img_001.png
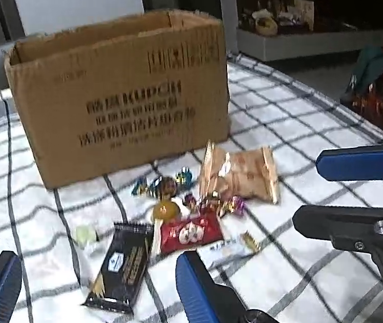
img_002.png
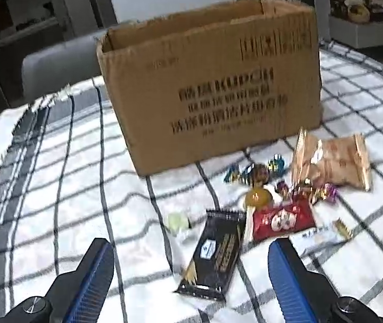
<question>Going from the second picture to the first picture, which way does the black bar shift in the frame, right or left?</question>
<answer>Left.</answer>
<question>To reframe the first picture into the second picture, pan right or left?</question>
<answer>Left.</answer>
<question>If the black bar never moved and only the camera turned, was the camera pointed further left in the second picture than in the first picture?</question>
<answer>Yes.</answer>
